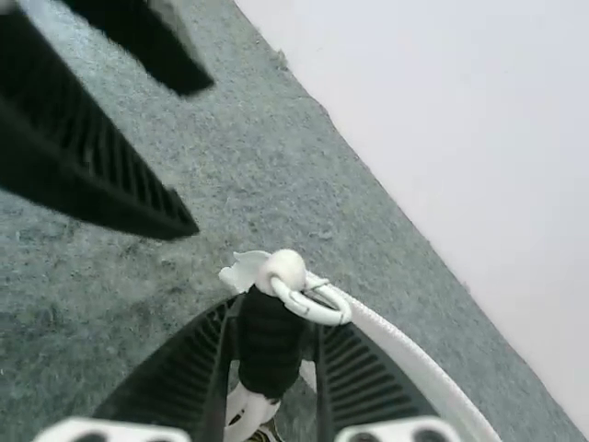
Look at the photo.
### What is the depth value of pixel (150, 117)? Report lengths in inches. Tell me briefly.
The camera sees pixel (150, 117) at a depth of 15.8 in.

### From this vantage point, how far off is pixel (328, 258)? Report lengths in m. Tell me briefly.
The camera is separated from pixel (328, 258) by 0.406 m.

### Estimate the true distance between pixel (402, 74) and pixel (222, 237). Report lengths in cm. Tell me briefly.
The Euclidean distance from pixel (402, 74) to pixel (222, 237) measures 30.3 cm.

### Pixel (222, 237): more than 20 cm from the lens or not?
yes

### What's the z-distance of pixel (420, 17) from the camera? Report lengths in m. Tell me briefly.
Pixel (420, 17) lies at roughly 0.469 m from the camera.

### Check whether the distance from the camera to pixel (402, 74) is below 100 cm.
yes

